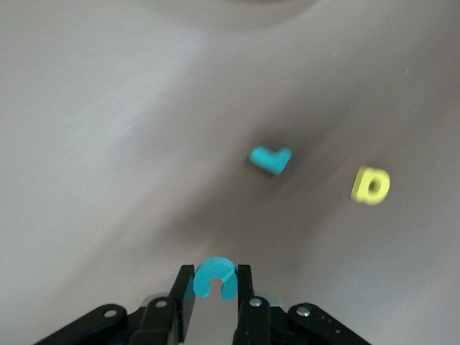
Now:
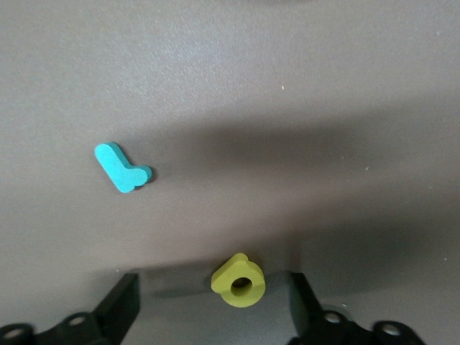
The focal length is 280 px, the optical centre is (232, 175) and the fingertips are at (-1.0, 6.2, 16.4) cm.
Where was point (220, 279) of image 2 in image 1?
[360, 190]
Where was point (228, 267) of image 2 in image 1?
[360, 180]
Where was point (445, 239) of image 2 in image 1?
out of view
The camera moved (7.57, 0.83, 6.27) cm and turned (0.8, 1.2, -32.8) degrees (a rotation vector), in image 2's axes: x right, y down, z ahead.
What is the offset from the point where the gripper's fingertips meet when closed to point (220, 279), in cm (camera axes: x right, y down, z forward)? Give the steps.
Match in image 1: (360, 190)
Lens distortion: small
With the camera's turn undone = (360, 190) rotated by (-0.8, -1.2, 32.8) degrees = (324, 259)
Disparity in x = 324 - 220 = 104 px
Pixels from centre = 324 - 232 = 92 px
Depth = (focal length * move right - pixels from centre * move ahead) / disparity = (280 * 7.57 - 92 * 6.27) / 104 = (2119.6 - 576.84) / 104 = 1542.76 / 104 = 14.8 cm
Right of the camera = (x - centre x) * depth / focal length = (220 - 232) * 14.8 / 280 = -0.6 cm
Down from the camera = (y - centre y) * depth / focal length = (279 - 175) * 14.8 / 280 = 5.5 cm
From the fingertips = (right, down, depth) - fingertips = (-0.6, 5.5, 14.8) - (-1.0, 6.2, 16.4) = (0.4, -0.7, -1.6) cm
Would the fingertips close on that exact spot? yes
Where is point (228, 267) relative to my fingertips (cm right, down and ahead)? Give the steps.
Match in image 1: (360, 180)
Lens distortion: small
With the camera's turn undone = (360, 180) rotated by (-0.8, -1.2, 32.8) degrees = (330, 250)
Disparity in x = 330 - 228 = 102 px
Pixels from centre = 330 - 232 = 98 px
Depth = (focal length * move right - pixels from centre * move ahead) / disparity = (280 * 7.57 - 98 * 6.27) / 102 = (2119.6 - 614.46) / 102 = 1505.14 / 102 = 14.8 cm
Right of the camera = (x - centre x) * depth / focal length = (228 - 232) * 14.8 / 280 = -0.2 cm
Down from the camera = (y - centre y) * depth / focal length = (267 - 175) * 14.8 / 280 = 4.9 cm
From the fingertips = (right, down, depth) - fingertips = (-0.2, 4.9, 14.8) - (-1.0, 6.2, 16.4) = (0.8, -1.3, -1.6) cm
Would the fingertips close on that exact spot? maybe
